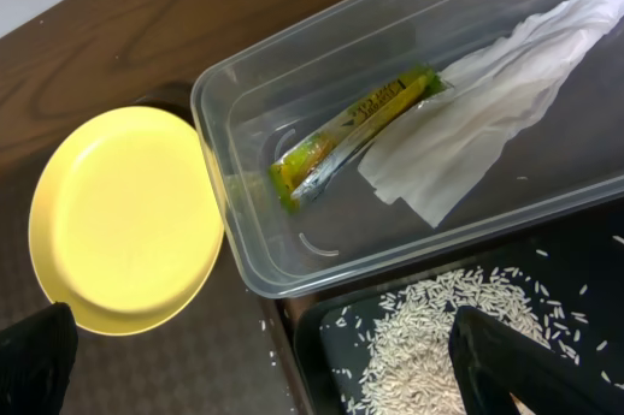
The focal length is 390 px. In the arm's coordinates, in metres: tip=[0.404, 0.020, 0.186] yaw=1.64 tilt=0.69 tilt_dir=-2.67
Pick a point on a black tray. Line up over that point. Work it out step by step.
Black tray: at (589, 259)
Going straight down, the gripper lands at: (342, 299)
Offset right in the image ~ 0.147 m
Offset up in the image ~ 0.027 m
Image right, in the arm's axes = (cos(yaw), sin(yaw)) = (cos(1.64), sin(1.64)) = (-0.069, 0.998)
Image up, in the arm's axes = (-sin(yaw), cos(yaw)) = (-0.998, -0.069)
Move = offset right * image right + offset up * image up = 0.147 * (-0.069, 0.998) + 0.027 * (-0.998, -0.069) = (-0.037, 0.145) m
New position = tip + move = (0.404, 0.020) + (-0.037, 0.145) = (0.367, 0.165) m
Length of the move = sqrt((-0.037)**2 + 0.145**2) = 0.150 m
Already lined up (within 0.02 m)? 0.150 >= 0.02, so no
